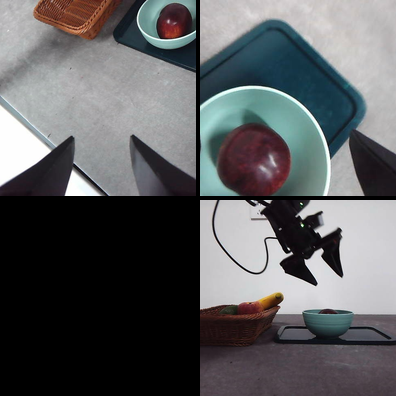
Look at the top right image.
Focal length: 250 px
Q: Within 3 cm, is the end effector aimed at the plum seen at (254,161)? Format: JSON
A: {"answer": false}
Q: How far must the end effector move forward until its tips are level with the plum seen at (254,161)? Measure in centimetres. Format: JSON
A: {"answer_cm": 5.5}
